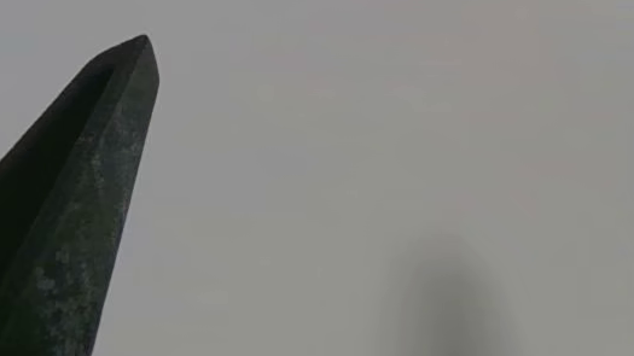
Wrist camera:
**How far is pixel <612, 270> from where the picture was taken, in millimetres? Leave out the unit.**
198

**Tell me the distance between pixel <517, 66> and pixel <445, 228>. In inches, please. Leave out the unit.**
2.7

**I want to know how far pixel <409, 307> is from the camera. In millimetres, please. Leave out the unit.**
197

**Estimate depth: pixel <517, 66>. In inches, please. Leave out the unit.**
9.7

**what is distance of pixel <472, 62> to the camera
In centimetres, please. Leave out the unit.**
25.0

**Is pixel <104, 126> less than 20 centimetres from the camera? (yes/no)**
yes

